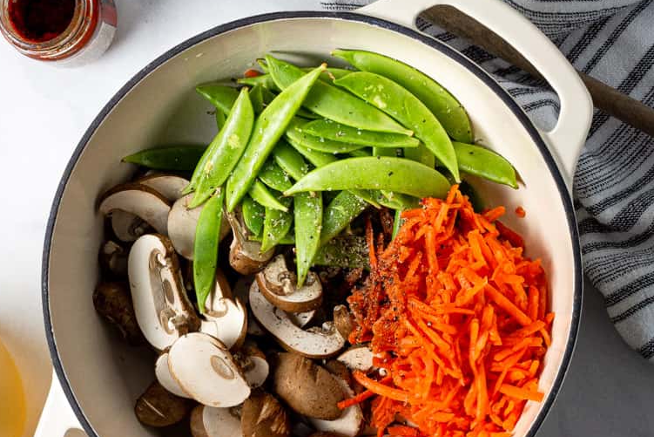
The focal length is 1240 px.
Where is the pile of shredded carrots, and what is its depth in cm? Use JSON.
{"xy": [451, 331], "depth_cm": 61.0}
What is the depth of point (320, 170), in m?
0.62
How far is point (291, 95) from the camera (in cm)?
62.3
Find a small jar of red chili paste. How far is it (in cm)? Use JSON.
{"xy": [54, 15], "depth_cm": 71.2}
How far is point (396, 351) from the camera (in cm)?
63.0
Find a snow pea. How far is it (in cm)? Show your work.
Pixel: (374, 177)
Opposite edges: (290, 187), (447, 179)
Span in the image = sqrt((447 - 290)^2 + (187 - 179)^2) = 157 px
Real span: about 7.9 cm
Distance = focal length * real span / span in the image = 1240 * 7.9 / 157 = 62.4 cm
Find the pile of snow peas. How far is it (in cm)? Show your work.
Pixel: (321, 153)
Opposite edges: (127, 160), (469, 122)
Span in the image = sqrt((469 - 127)^2 + (160 - 122)^2) = 344 px
Real span: about 17.6 cm
Distance = focal length * real span / span in the image = 1240 * 17.6 / 344 = 63.4 cm
